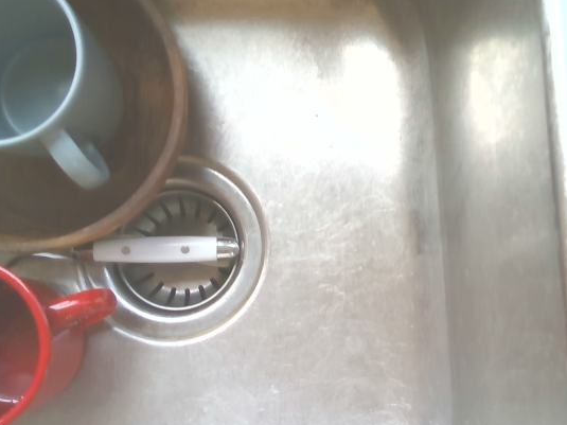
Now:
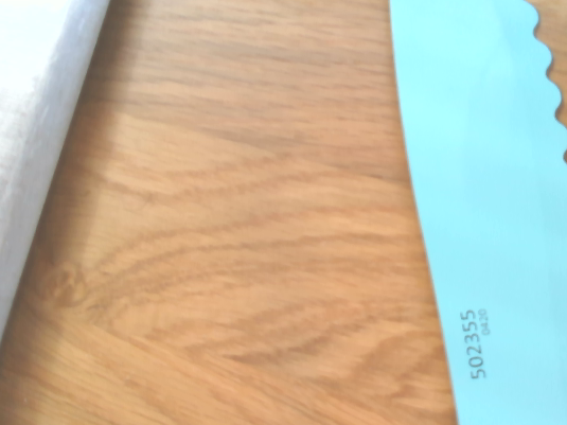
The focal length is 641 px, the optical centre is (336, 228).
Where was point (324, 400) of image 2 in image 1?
out of view
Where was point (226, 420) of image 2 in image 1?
out of view
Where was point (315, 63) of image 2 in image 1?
out of view
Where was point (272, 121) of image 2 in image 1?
out of view
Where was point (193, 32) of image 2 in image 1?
out of view
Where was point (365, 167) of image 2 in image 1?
out of view
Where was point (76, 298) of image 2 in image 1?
out of view
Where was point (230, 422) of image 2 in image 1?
out of view
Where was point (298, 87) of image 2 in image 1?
out of view
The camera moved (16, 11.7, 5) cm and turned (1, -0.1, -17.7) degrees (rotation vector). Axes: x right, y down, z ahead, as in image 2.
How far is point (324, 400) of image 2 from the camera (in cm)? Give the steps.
Match in image 1: out of view, so can't triangulate
Depth ≈ 14.7 cm
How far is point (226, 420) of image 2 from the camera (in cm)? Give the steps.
Match in image 1: out of view, so can't triangulate
Depth ≈ 14.7 cm
